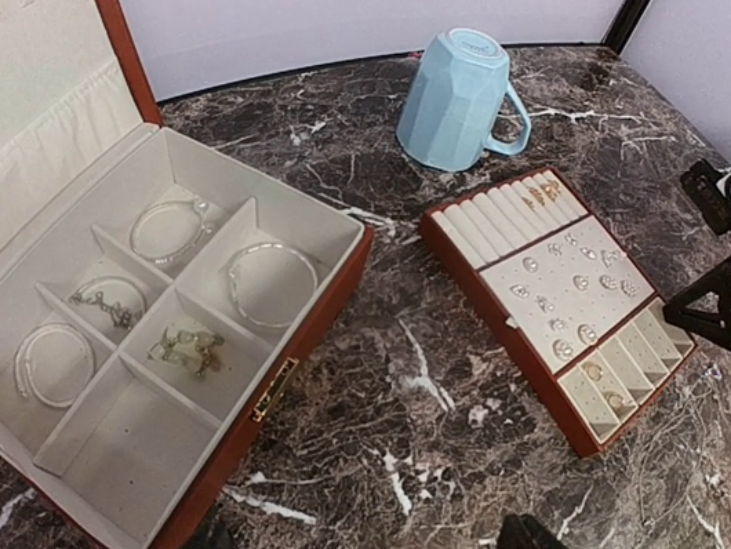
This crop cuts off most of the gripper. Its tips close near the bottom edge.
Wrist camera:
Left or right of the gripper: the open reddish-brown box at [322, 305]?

Left.

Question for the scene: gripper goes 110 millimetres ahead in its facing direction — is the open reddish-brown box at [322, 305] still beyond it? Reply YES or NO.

YES.

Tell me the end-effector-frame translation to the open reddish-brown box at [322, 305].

Left: 23 millimetres / down: 23 millimetres / forward: 169 millimetres.

